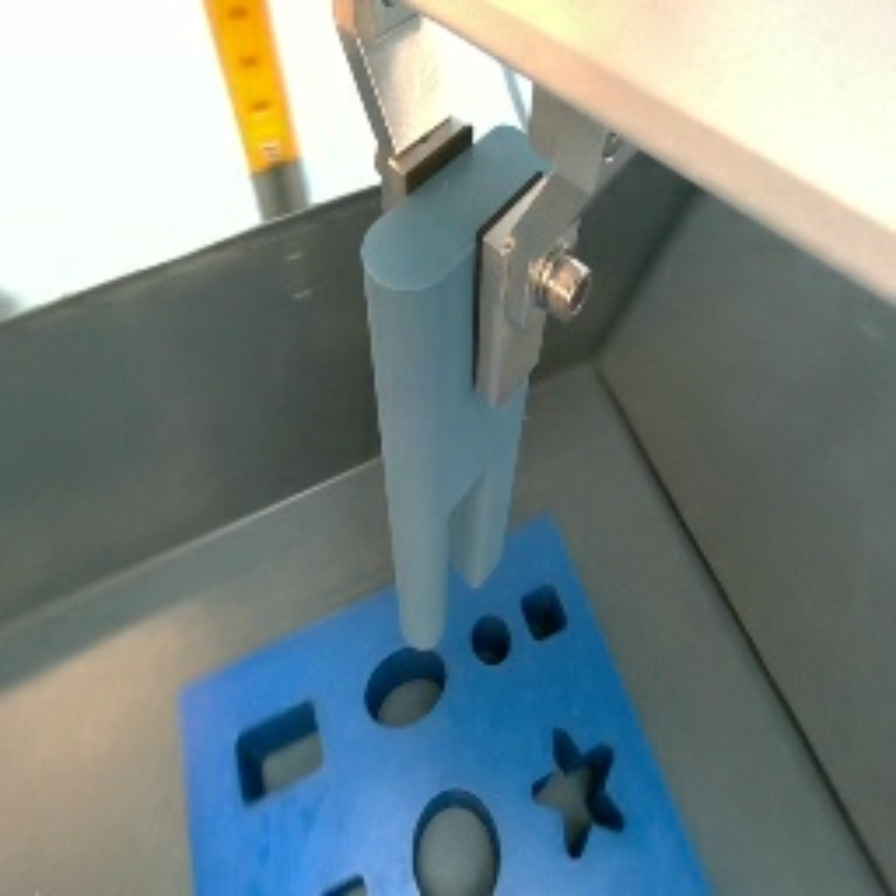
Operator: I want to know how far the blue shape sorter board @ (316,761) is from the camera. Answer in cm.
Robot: roughly 32.2 cm
